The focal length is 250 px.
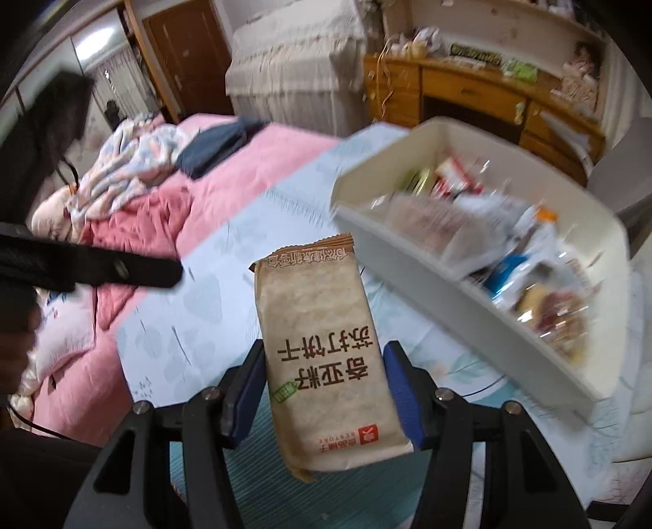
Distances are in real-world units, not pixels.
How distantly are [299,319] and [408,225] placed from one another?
0.408 ft

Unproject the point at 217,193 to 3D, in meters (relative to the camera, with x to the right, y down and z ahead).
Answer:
(-0.340, -0.270, 0.686)

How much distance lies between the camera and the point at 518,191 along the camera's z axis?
258 millimetres

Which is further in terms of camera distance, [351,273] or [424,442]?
[351,273]

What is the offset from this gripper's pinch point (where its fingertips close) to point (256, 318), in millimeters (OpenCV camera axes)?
(-80, 6, 137)

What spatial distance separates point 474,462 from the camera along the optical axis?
147 mm

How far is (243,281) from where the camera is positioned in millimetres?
299

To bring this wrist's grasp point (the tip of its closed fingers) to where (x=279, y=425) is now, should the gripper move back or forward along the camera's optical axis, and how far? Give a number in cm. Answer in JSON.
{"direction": "back", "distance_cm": 3.6}

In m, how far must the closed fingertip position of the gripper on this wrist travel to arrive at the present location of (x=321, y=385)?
0.029

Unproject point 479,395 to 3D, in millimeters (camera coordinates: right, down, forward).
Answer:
(139, 105, 180)

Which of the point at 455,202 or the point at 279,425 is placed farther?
the point at 455,202

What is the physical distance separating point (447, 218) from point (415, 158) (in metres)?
0.176

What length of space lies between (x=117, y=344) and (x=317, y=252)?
0.377m

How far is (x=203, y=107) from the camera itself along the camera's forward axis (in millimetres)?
2327

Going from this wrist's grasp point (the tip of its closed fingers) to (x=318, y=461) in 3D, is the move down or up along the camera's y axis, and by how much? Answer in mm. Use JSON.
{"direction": "down", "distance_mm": 40}

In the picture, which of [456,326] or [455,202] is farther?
[455,202]

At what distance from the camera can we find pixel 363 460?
8.6 cm

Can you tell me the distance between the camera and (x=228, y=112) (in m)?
2.562

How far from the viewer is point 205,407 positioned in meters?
0.065

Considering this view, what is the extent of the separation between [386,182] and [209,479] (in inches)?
12.18

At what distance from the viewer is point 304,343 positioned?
0.373 feet

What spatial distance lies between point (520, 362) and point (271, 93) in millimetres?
1971

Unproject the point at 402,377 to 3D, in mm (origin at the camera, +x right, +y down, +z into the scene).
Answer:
(29, 38, 89)

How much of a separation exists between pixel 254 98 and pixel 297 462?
222.6 cm

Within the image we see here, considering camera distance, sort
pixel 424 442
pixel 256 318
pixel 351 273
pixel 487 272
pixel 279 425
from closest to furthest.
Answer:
pixel 424 442 < pixel 279 425 < pixel 351 273 < pixel 487 272 < pixel 256 318

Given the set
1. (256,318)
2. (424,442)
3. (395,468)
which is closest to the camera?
(424,442)

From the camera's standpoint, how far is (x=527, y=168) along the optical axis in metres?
0.223
